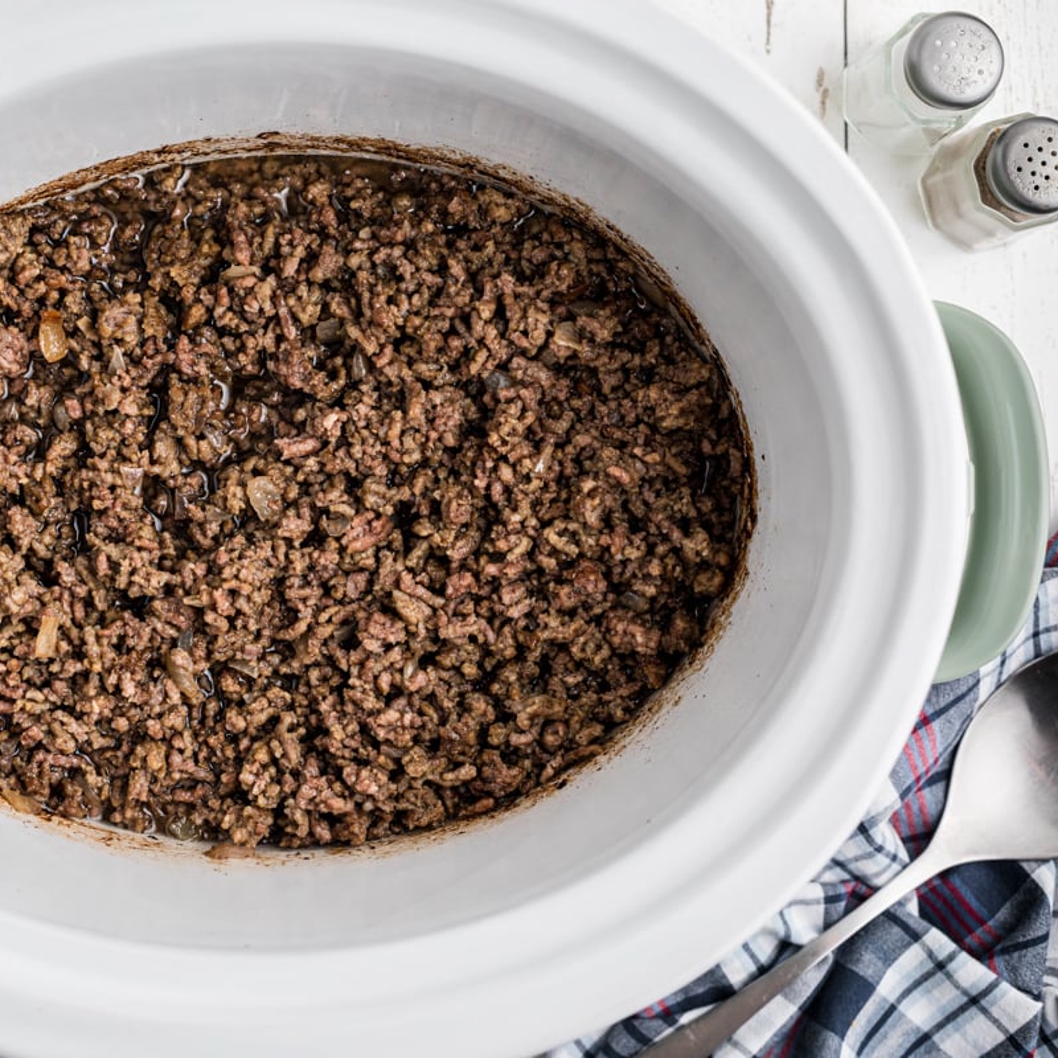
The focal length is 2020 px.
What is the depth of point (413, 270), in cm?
62.5
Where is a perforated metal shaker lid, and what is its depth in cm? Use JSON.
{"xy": [954, 61], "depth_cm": 65.9}
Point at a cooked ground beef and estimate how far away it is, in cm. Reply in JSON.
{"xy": [277, 495], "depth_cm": 62.6}
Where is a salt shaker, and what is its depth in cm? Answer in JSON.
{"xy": [923, 81], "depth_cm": 65.5}
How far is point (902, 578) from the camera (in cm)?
56.1
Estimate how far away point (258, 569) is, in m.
0.62
